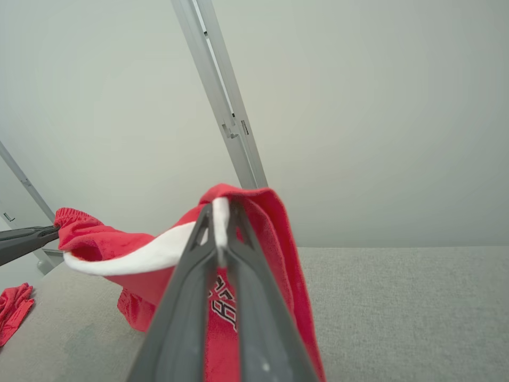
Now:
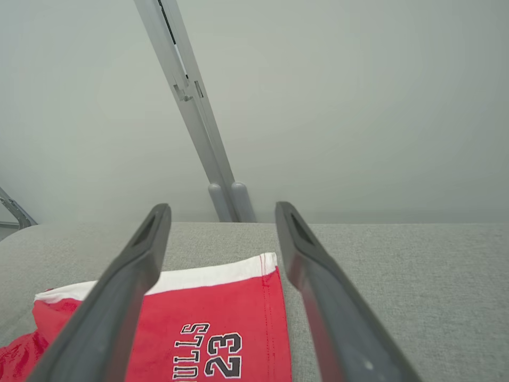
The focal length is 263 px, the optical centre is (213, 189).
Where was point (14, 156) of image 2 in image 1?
[72, 188]
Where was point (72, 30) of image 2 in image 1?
[136, 80]
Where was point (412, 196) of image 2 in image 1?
[461, 226]
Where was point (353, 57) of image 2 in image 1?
[390, 95]
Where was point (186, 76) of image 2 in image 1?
[233, 114]
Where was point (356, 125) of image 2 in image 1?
[397, 156]
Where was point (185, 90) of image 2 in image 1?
[231, 129]
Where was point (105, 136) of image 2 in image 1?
[156, 170]
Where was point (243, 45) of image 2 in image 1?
[286, 88]
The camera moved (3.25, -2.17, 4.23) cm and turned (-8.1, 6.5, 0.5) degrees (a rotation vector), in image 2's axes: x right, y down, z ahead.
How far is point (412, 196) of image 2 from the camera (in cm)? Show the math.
Same point in image 1: (461, 226)
Lens distortion: too large to triangulate
Depth by eye ≈ 53.7 cm
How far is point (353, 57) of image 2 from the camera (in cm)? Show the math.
Same point in image 1: (390, 95)
Lens distortion: small
Corrected for the turn = (390, 95) rotated by (8.1, -6.5, -0.5) degrees = (358, 57)
Parallax in x = 358 - 353 = 5 px, too small to triangulate
Depth by eye ≈ 42.0 cm
